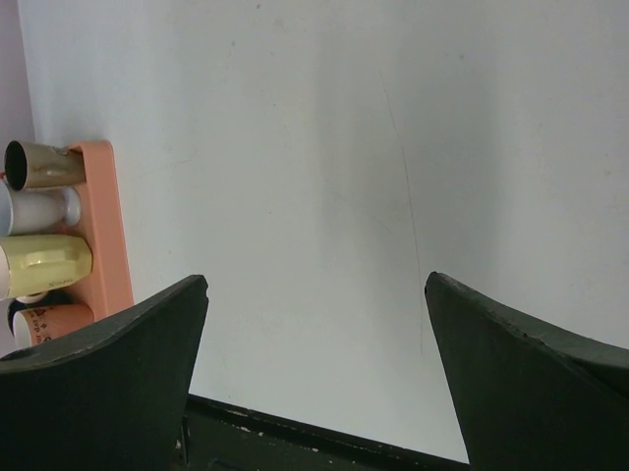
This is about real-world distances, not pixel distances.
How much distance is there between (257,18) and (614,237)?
380mm

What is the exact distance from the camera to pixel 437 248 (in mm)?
326

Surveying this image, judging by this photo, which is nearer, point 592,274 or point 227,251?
point 592,274

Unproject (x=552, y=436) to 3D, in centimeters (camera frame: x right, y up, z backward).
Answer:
(4.4, -3.7, -7.1)

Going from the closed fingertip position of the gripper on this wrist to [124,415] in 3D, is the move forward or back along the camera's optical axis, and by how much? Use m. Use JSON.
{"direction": "back", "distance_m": 0.063}

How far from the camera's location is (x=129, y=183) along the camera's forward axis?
1.787ft

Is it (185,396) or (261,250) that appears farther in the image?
(261,250)

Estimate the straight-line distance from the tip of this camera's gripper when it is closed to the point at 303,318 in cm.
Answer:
26.8

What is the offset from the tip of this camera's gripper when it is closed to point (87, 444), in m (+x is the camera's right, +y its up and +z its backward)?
(-0.044, -0.023, 0.075)

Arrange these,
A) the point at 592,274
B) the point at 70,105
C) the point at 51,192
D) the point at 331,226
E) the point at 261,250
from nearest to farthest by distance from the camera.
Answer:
the point at 592,274, the point at 331,226, the point at 261,250, the point at 51,192, the point at 70,105

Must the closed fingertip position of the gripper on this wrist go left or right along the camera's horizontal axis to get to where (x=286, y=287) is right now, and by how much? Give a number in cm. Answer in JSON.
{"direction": "left", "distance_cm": 3.4}

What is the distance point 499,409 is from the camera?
0.090 m

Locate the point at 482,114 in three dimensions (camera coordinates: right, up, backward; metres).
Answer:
(0.127, 0.097, -0.297)

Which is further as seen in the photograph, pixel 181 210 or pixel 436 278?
pixel 181 210

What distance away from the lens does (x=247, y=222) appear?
1.429 feet

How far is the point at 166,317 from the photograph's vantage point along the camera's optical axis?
0.110m

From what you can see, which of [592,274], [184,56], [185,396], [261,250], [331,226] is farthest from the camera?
[184,56]

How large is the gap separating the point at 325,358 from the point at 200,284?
28.5 centimetres

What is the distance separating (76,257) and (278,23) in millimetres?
427

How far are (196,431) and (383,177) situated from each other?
42.6 centimetres

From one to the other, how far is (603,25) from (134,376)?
335mm

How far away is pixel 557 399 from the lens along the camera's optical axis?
0.223ft

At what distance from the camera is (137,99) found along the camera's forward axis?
0.518m

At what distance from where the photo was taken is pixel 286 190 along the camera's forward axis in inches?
15.84

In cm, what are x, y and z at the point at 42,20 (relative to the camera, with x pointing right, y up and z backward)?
(-45.3, 35.8, -62.4)

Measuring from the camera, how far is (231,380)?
18.77 inches

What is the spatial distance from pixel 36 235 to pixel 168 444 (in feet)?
1.839
